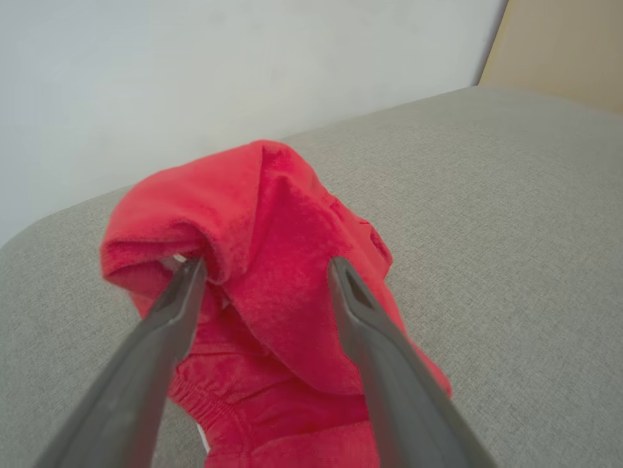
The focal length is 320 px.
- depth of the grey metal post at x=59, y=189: no grey metal post in this image
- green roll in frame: false
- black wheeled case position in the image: not found
- the red garment at x=284, y=214 distance from viewpoint: 4.7 inches
- depth reading for point x=190, y=291: 3.3 inches
